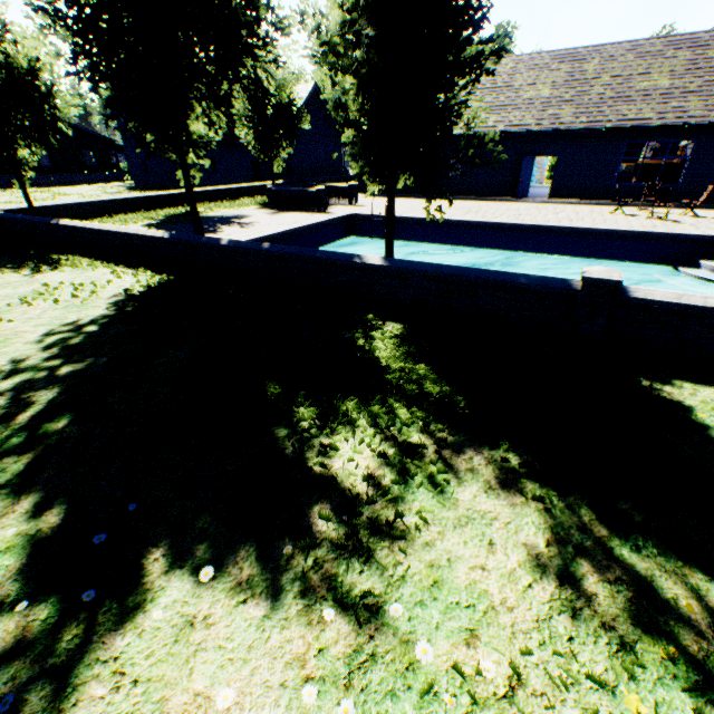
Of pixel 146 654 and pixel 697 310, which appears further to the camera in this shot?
pixel 697 310

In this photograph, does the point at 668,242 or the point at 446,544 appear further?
the point at 668,242

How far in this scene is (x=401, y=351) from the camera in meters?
4.79

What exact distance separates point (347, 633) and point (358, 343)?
3.47 metres

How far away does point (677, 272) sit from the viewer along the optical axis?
11.5 m

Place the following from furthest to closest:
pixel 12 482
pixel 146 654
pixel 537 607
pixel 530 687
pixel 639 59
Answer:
1. pixel 639 59
2. pixel 12 482
3. pixel 537 607
4. pixel 146 654
5. pixel 530 687

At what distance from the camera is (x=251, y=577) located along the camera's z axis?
230 centimetres

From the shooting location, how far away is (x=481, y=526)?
2.59 m

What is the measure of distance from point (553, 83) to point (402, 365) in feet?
83.0

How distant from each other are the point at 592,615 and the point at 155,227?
17.0 metres

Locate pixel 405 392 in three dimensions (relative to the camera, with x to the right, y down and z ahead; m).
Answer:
(0.54, 0.39, 3.98)

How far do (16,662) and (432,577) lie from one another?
236cm

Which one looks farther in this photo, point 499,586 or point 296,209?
point 296,209

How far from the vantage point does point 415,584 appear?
2246 millimetres

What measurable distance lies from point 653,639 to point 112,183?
2207 inches

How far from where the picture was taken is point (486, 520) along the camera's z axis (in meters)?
2.63

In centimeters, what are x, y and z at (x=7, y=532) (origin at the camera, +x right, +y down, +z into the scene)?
(-255, 128, 260)

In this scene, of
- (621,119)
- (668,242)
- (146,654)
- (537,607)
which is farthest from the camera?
(621,119)

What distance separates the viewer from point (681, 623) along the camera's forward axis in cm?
204

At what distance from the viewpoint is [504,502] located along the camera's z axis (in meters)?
2.76

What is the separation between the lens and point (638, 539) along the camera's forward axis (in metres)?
2.48

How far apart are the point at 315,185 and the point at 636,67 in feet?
60.6

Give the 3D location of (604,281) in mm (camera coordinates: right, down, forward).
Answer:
(3115, -949, 4500)
